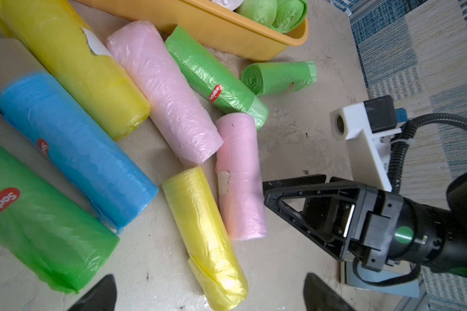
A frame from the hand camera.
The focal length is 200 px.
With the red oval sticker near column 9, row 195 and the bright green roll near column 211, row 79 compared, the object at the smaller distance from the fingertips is the red oval sticker.
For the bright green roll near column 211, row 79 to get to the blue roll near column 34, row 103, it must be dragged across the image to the left.
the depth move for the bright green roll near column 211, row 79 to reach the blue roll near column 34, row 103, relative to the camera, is closer
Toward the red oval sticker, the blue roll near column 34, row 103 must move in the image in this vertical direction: down.
